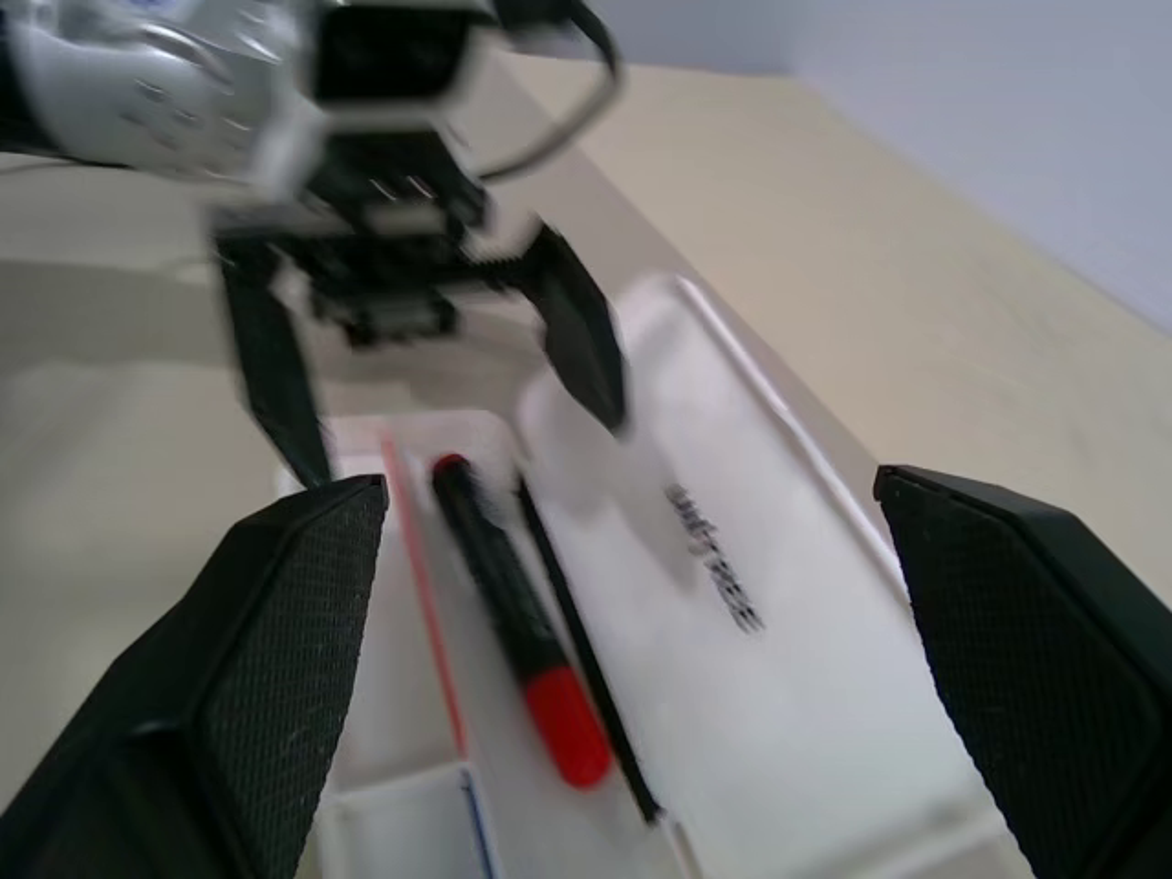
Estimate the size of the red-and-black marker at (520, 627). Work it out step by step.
Real span ≈ 12.2 cm
Edge pixels: (440, 460), (595, 782)
Span in the image = sqrt((595 - 440)^2 + (782 - 460)^2) = 357 px
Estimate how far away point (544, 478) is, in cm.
28.1
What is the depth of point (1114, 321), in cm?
56.1
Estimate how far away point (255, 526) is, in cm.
7.5
